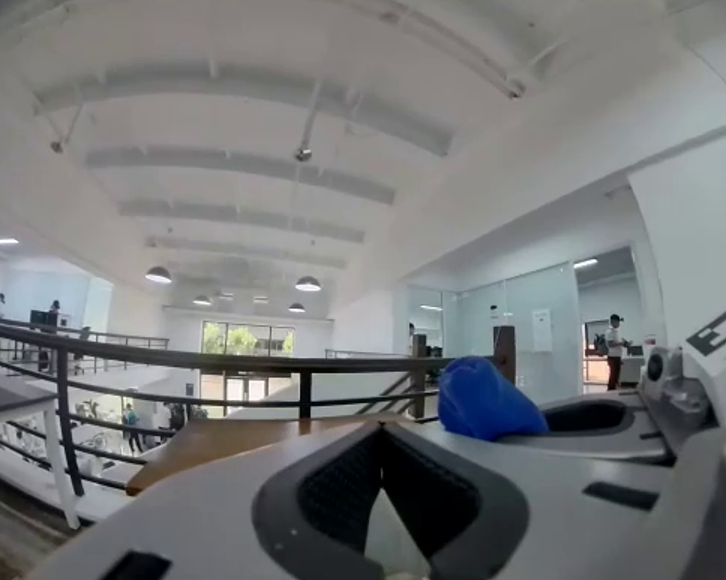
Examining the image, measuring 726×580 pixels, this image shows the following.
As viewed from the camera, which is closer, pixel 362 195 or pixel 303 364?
pixel 303 364

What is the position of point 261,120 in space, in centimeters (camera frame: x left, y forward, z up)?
(122.0, 232.6, 205.9)

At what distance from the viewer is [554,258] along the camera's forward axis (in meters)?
2.699

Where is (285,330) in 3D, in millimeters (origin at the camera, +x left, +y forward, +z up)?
(1842, 5200, -941)

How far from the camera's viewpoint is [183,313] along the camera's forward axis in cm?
483.3

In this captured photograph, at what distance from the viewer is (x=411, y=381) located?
9.299 feet

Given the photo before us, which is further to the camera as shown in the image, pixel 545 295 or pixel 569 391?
pixel 545 295

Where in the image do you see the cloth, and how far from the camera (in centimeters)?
[486, 399], 11.4 centimeters

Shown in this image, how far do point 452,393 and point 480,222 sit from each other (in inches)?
91.00

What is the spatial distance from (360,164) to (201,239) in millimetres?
3809

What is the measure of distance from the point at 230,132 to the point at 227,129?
5.9 cm

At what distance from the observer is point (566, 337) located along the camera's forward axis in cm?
246.5

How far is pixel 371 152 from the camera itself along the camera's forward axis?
9.294 ft

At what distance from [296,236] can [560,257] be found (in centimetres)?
469.9

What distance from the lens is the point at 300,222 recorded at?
439.7cm

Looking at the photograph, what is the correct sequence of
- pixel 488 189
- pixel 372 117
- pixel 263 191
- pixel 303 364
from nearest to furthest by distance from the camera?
pixel 303 364
pixel 488 189
pixel 372 117
pixel 263 191

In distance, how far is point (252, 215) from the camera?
4.072 metres

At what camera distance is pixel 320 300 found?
18.513ft
